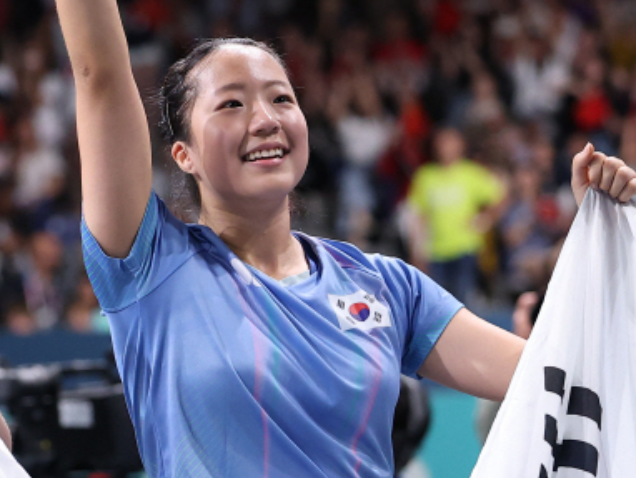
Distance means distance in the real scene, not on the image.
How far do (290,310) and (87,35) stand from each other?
0.53 m

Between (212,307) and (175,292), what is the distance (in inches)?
2.5

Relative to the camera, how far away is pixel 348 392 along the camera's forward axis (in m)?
2.87

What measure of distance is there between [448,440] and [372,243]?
3.39 metres

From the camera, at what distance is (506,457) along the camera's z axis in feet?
9.64

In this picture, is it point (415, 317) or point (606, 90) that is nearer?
point (415, 317)

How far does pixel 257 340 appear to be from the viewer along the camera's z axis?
2850 mm

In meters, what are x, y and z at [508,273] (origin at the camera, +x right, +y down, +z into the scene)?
(1.25, 0.23, 12.58)

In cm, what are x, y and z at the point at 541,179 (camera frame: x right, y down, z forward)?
(159, -43, 1367)

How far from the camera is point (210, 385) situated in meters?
2.80

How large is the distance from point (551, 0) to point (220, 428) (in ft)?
46.0

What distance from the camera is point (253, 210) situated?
9.93 feet

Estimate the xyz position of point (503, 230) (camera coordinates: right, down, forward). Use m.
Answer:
(1.23, -0.05, 12.70)

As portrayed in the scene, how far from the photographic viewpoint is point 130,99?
9.14ft

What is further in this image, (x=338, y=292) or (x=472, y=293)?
(x=472, y=293)

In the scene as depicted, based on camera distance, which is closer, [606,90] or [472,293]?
[472,293]

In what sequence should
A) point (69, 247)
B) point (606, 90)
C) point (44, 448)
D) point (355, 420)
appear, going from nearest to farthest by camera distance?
point (355, 420)
point (44, 448)
point (69, 247)
point (606, 90)

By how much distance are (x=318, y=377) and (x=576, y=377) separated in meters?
0.46

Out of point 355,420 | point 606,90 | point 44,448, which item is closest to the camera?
point 355,420

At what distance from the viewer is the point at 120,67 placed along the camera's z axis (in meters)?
2.79

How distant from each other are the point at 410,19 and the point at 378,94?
187 cm

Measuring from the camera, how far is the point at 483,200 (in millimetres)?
12895

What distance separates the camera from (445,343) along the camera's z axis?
10.4ft
